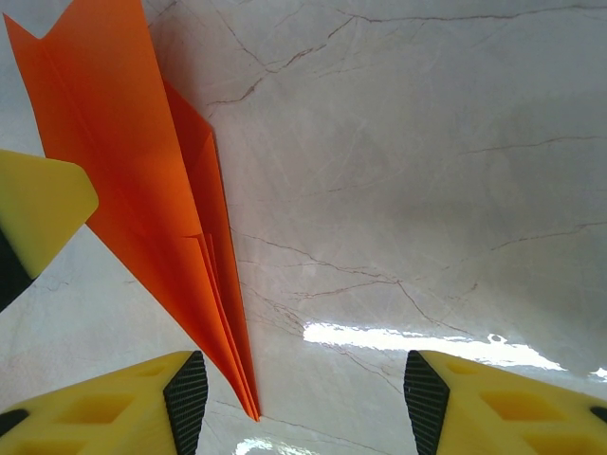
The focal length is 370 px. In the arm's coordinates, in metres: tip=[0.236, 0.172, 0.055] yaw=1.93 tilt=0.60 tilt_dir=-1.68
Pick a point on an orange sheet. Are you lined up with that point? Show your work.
Orange sheet: at (110, 118)
Where the gripper would land, going straight down: (374, 304)
Gap right in the picture ≈ -0.108 m
Gap up in the picture ≈ 0.068 m
Picture right, in the arm's axes = (cos(yaw), sin(yaw)) = (cos(1.93), sin(1.93)) = (-0.352, 0.936)
Picture up, in the arm's axes = (-sin(yaw), cos(yaw)) = (-0.936, -0.352)
Move = gap right · picture right + gap up · picture up = -0.108 · (-0.352, 0.936) + 0.068 · (-0.936, -0.352) = (-0.026, -0.125) m
Goal = tip + move = (0.236, 0.172) + (-0.026, -0.125) = (0.210, 0.047) m
Length of the move = √((-0.026)² + (-0.125)²) = 0.128 m
Lined up (within 0.02 m)? 0.128 ≥ 0.02, so no
